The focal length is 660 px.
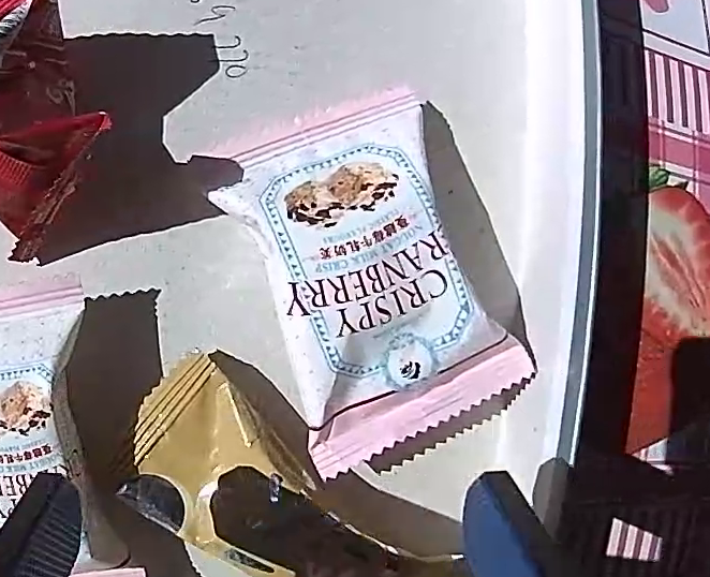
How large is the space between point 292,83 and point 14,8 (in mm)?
72

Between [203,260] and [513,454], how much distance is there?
9.4 cm

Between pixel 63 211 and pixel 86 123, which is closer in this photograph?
pixel 86 123

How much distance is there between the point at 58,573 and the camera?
0.092m

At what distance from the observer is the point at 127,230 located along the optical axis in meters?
0.154

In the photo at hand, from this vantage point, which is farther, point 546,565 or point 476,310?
point 476,310

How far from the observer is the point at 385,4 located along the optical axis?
17.1 cm

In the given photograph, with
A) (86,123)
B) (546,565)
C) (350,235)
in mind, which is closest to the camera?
(546,565)

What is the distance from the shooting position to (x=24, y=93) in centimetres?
12.6

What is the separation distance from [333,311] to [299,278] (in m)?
0.010

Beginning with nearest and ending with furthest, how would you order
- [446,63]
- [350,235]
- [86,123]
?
[86,123]
[350,235]
[446,63]

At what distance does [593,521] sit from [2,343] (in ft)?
0.553

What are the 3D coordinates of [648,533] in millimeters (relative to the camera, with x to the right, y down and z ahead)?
(95, 76, 185)

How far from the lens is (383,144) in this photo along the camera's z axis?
0.155 metres

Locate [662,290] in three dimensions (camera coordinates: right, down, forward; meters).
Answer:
(0.095, 0.000, 0.189)

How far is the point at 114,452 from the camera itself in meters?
0.150

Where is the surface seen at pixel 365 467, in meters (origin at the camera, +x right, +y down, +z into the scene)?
(0.003, 0.046, 0.165)

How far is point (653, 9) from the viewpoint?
0.637 feet

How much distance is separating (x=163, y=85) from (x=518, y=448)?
13.0cm

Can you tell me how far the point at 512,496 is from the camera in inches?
4.19

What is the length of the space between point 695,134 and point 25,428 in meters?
0.213

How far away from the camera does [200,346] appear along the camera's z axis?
6.19 inches
